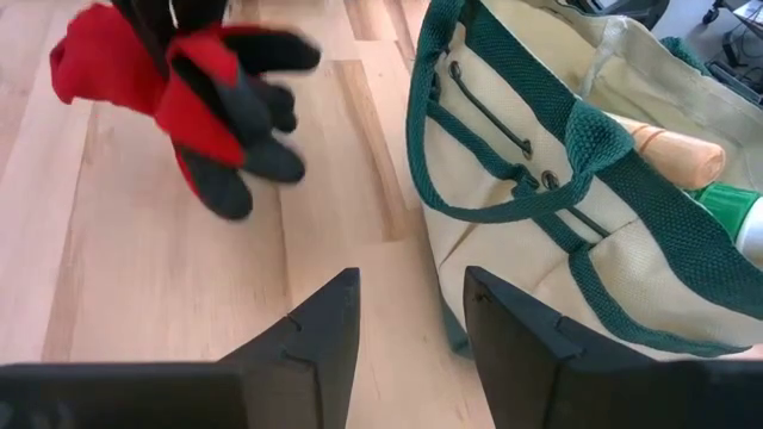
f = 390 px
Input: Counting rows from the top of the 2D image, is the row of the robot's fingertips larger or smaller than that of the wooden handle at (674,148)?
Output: Larger.
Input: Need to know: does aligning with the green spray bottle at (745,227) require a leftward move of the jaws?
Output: No.
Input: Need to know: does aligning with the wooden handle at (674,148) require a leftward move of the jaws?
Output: No.
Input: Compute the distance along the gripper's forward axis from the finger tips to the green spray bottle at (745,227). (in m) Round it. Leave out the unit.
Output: 0.04
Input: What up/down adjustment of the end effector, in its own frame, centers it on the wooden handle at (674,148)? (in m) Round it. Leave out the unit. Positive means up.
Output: +0.03
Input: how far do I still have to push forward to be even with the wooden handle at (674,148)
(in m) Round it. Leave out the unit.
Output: 0.04
